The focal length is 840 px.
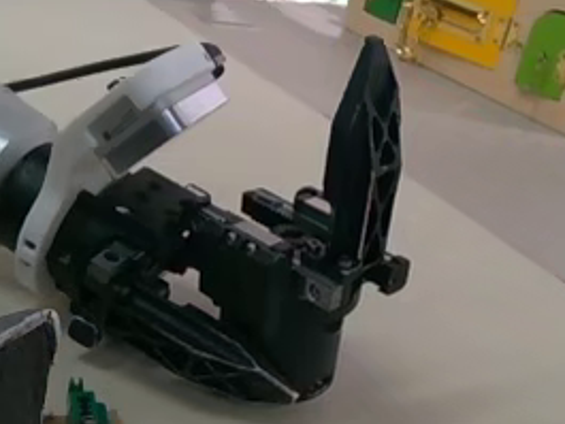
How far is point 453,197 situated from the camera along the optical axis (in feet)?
1.810

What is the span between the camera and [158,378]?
314 mm

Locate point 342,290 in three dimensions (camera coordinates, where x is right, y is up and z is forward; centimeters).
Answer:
(2.0, -2.7, 28.2)

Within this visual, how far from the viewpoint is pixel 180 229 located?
30.4cm

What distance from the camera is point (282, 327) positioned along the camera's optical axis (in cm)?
29.3

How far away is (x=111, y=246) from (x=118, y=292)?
0.70 inches

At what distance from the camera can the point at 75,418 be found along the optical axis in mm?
261

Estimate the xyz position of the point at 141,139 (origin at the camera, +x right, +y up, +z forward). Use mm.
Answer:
(-49, 25, 297)

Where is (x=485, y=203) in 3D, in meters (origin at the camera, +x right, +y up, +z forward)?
(0.134, 0.005, 0.553)

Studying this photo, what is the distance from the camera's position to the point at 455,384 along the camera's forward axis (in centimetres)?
35.3

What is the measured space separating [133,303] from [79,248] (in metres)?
0.029

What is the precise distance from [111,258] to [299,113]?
34.4cm

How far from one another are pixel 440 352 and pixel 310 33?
55.4 cm

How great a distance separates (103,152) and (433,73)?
1.933 ft

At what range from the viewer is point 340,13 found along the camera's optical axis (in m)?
0.984

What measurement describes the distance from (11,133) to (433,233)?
0.835 feet

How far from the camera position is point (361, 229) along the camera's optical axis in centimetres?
28.1

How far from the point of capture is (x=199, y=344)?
0.984 ft
